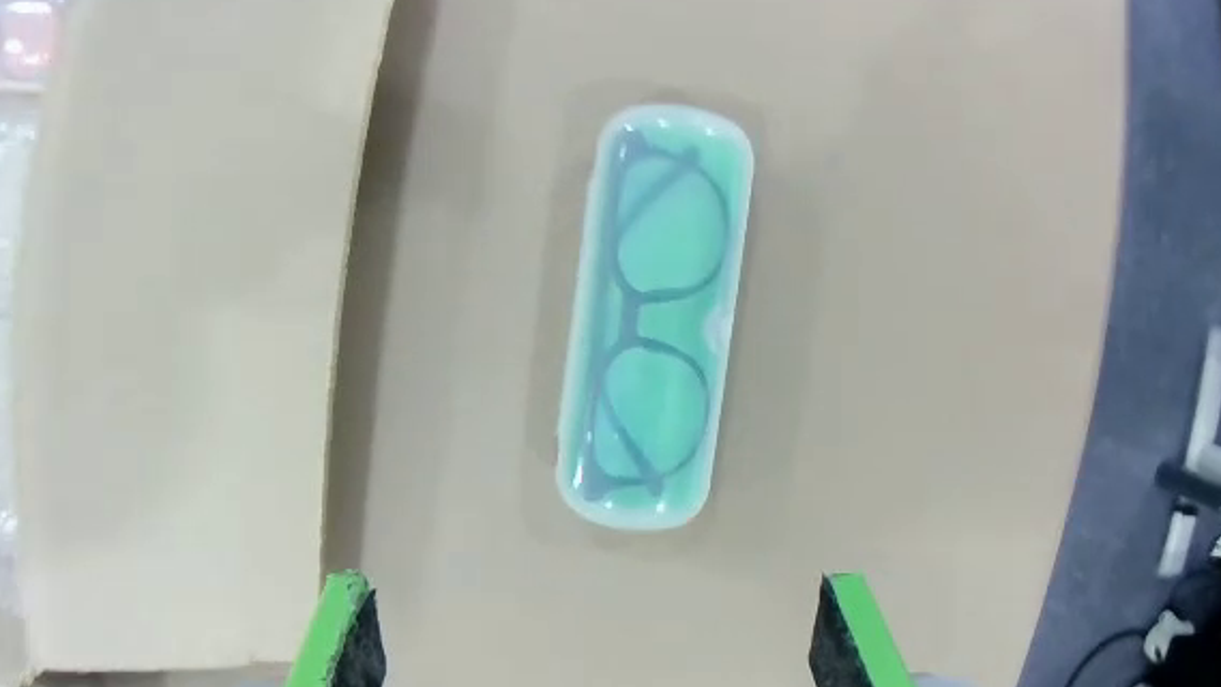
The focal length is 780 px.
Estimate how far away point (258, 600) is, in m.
0.280
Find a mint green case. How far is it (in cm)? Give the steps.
Position in the image: (657, 320)
Opposite edges: (623, 530), (682, 106)
Apparent size = √((682 − 623)² + (530 − 106)²) = 428 px
True size ≈ 17.3 cm
Distance from the camera = focal length × true size ÷ apparent size = 780 × 17.3 ÷ 428 = 31.5 cm
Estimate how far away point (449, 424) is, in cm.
31.7
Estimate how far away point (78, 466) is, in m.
0.230
